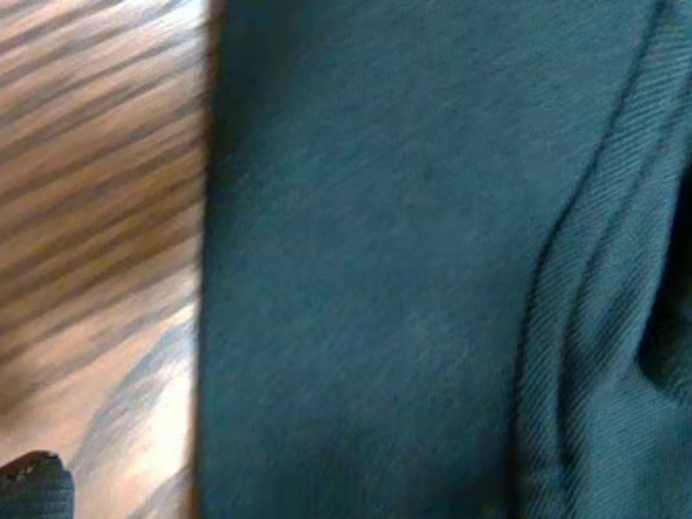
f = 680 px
How far does the dark fabric at x=618, y=103 lie from the point of view of this shot? Round it. Don't use digits.
Answer: four inches
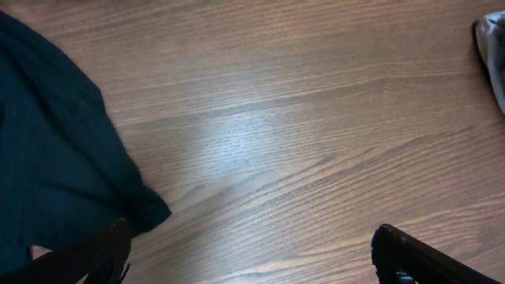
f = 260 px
How far does the dark fabric at x=72, y=188 lie from the point of view of this shot? Round it. Don't use digits.
Answer: eleven inches
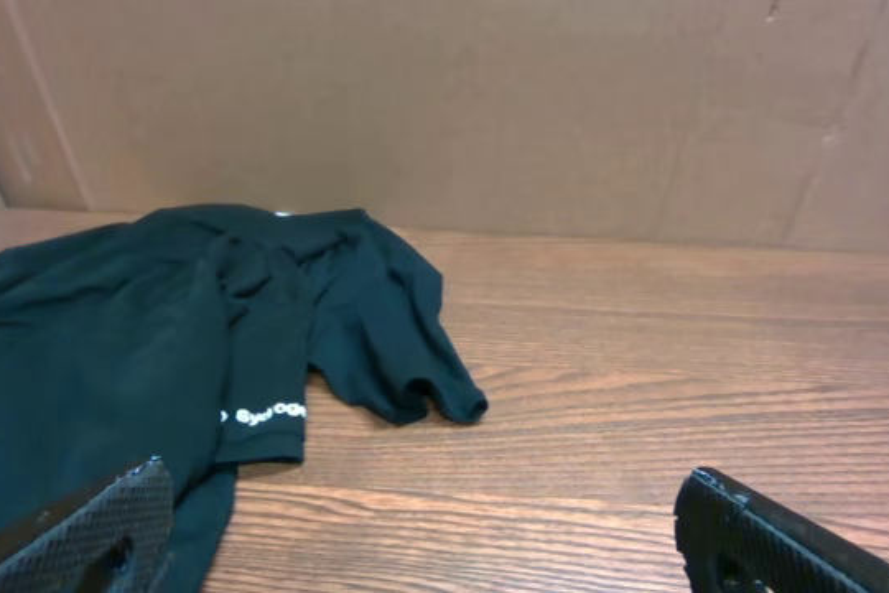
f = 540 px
How far does the dark fabric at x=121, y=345 lie from the point of view of this shot? Round it. Don't use digits.
Answer: fifteen inches
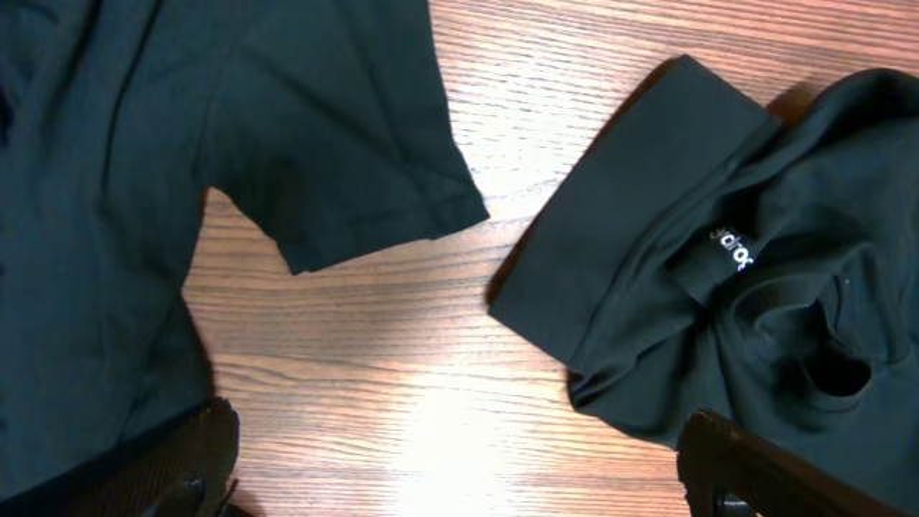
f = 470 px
How far does the dark fabric at x=710, y=282 lie from the point of view of this shot? Round it. Don't use digits.
Answer: ten inches
